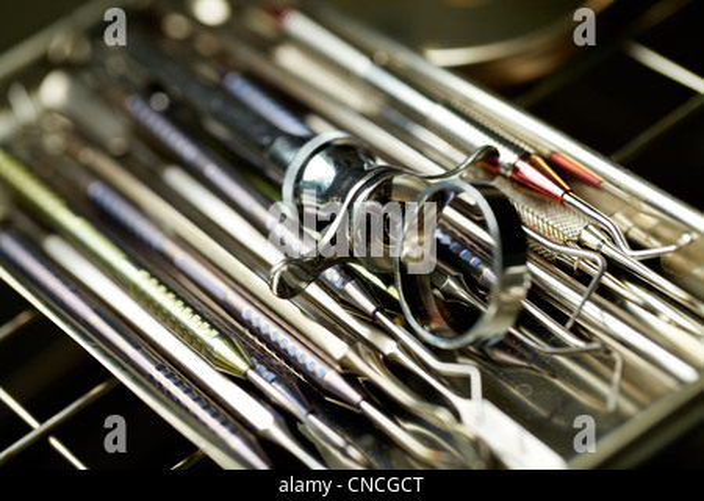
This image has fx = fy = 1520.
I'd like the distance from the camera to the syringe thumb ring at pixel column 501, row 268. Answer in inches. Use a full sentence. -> In this image, the depth of the syringe thumb ring at pixel column 501, row 268 is roughly 9.9 in.
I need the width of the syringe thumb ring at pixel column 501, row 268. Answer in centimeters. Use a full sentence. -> Width-wise, the syringe thumb ring at pixel column 501, row 268 comes in at 2.8 cm.
